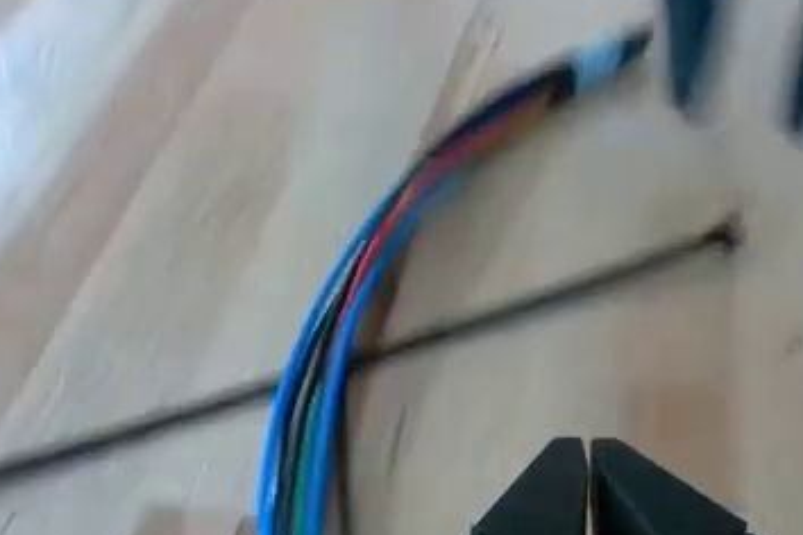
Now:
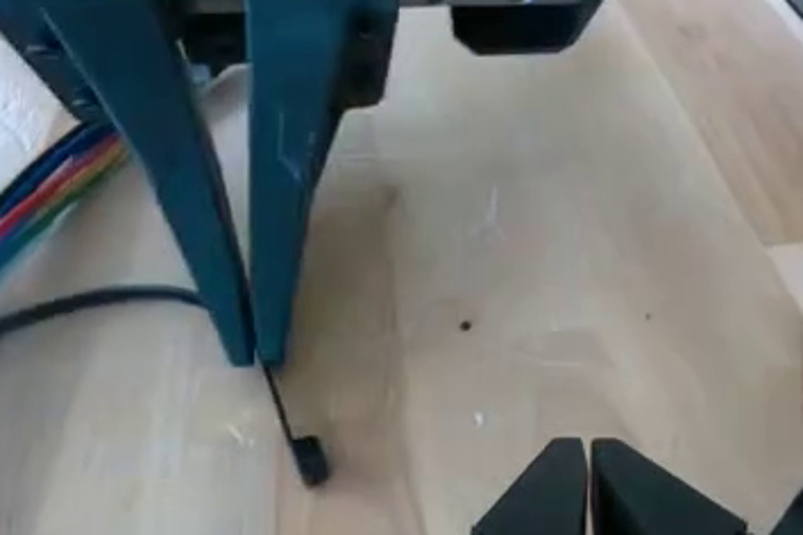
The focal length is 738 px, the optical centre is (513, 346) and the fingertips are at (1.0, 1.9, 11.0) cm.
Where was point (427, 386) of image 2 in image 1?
[753, 390]
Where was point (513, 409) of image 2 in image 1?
out of view
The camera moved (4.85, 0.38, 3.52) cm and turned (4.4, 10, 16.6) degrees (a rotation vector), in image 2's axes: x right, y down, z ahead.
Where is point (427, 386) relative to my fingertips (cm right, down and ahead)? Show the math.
In image 1: (753, 390)
Lens distortion: small
Without the rotation = (753, 390) rotated by (-4.4, -10, -16.6) degrees = (630, 394)
Disparity in x = 630 - 427 = 203 px
Pixels from centre = 630 - 513 = 117 px
Depth = (focal length · move right - pixels from centre · move ahead) / disparity = (738 · 4.85 - 117 · 3.52) / 203 = (3579.3 - 411.84) / 203 = 3167.46 / 203 = 15.6 cm
Right of the camera = (x - centre x) · depth / focal length = (427 - 513) · 15.6 / 738 = -1.8 cm
Down from the camera = (y - centre y) · depth / focal length = (386 - 346) · 15.6 / 738 = 0.8 cm
From the fingertips = (right, down, depth) - fingertips = (-1.8, 0.8, 15.6) - (1.0, 1.9, 11.0) = (-2.8, -1.1, 4.6) cm
Between the fingers? no
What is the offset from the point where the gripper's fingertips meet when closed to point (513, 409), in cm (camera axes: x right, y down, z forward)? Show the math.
In image 1: out of view, so can't triangulate
Depth ≈ 14.9 cm
Right of the camera = (x - centre x) · depth / focal length = (513 - 513) · 14.9 / 738 = 0.0 cm
Down from the camera = (y - centre y) · depth / focal length = (409 - 346) · 14.9 / 738 = 1.3 cm
From the fingertips = (right, down, depth) - fingertips = (0.0, 1.3, 14.9) - (1.0, 1.9, 11.0) = (-1.0, -0.6, 3.9) cm
Between the fingers? no
